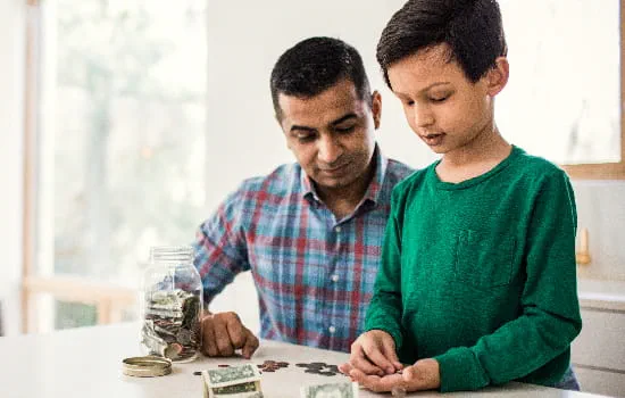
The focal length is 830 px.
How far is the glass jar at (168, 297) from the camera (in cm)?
158.2
